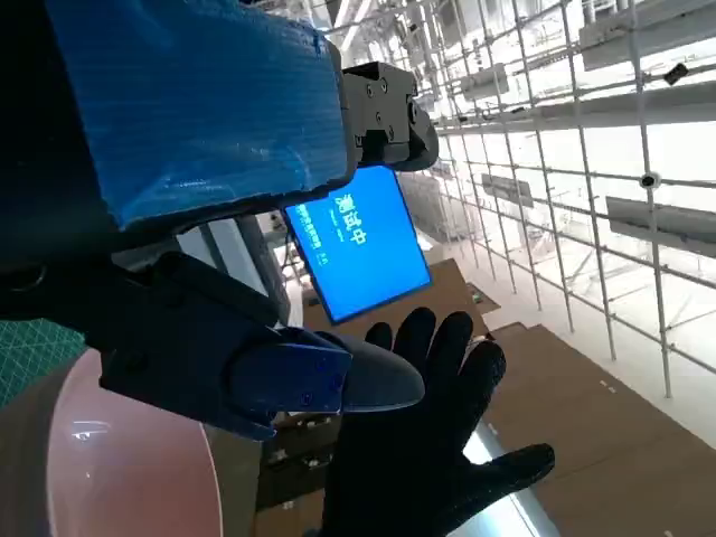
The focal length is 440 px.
> Please identify which of the surface at (227,263) and the surface at (280,278) is nearest the camera.
the surface at (227,263)
> is the surface at (652,184) closer than 6.5 m to the camera
Answer yes or no.
yes
> Can you measure the bright blue rectangular screen at (356,247) to the surface at (227,263) in metres?
0.40 m
> Please tell me whether the surface at (627,100) or the bright blue rectangular screen at (356,247) is farther from the camera.
the surface at (627,100)
> Depth to the surface at (340,236), please. Use metres.
1.28 m
> Quick check: how far is the surface at (627,100) from the surface at (340,236) in metres?
2.78 m
